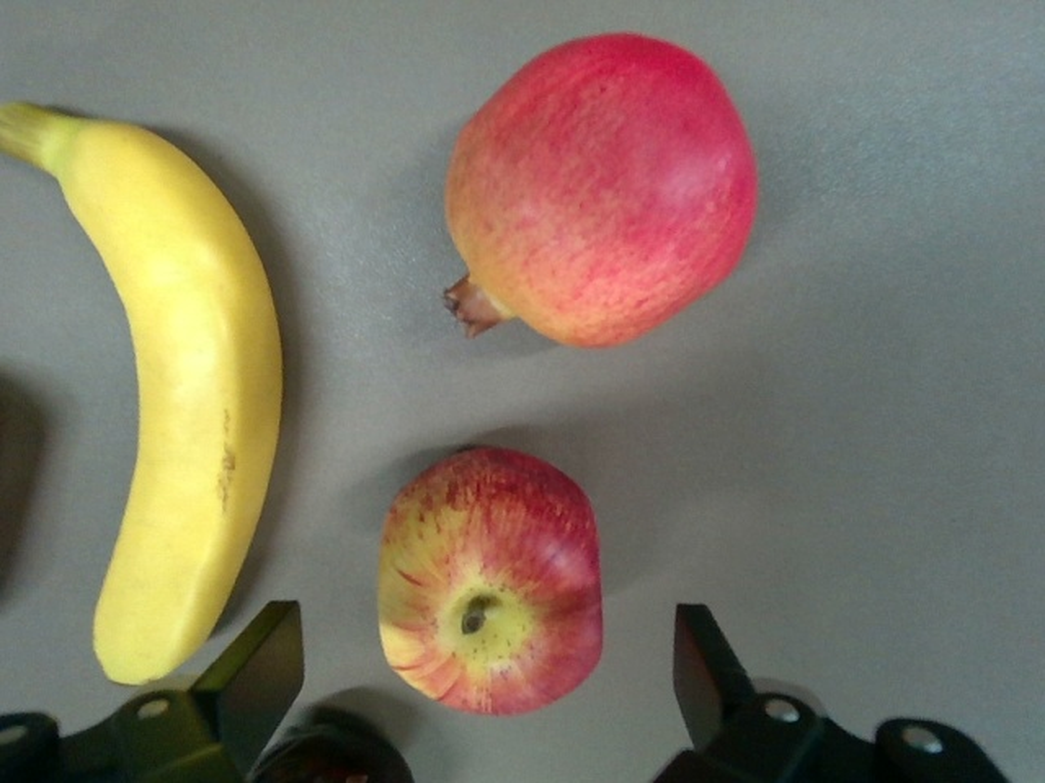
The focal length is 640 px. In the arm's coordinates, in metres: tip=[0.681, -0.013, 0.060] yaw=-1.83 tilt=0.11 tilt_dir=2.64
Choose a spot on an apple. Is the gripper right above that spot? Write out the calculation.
Apple: at (489, 579)
Where the gripper would land: (489, 625)
Offset right in the picture ≈ 0.000 m
Offset up in the picture ≈ 0.015 m
Picture right, in the arm's axes = (cos(yaw), sin(yaw)) = (cos(-1.83), sin(-1.83)) = (-0.256, -0.967)
Picture up, in the arm's axes = (-sin(yaw), cos(yaw)) = (0.967, -0.256)
Move = offset right × picture right + offset up × picture up = 0.000 × (-0.256, -0.967) + 0.015 × (0.967, -0.256) = (0.015, -0.004) m
New position = tip + move = (0.681, -0.013) + (0.015, -0.004) = (0.696, -0.017) m
Length of the move = √(0.015² + (-0.004)²) = 0.016 m
Lined up (within 0.02 m)? 0.016 < 0.02, so yes
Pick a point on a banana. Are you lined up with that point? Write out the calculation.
Banana: at (177, 385)
Where the gripper would land: (489, 625)
Offset right in the picture ≈ -0.088 m
Offset up in the picture ≈ 0.064 m
Picture right, in the arm's axes = (cos(yaw), sin(yaw)) = (cos(-1.83), sin(-1.83)) = (-0.256, -0.967)
Picture up, in the arm's axes = (-sin(yaw), cos(yaw)) = (0.967, -0.256)
Move = offset right × picture right + offset up × picture up = -0.088 × (-0.256, -0.967) + 0.064 × (0.967, -0.256) = (0.084, 0.069) m
New position = tip + move = (0.681, -0.013) + (0.084, 0.069) = (0.765, 0.056) m
Length of the move = √(0.084² + 0.069²) = 0.109 m
Lined up (within 0.02 m)? 0.109 ≥ 0.02, so no
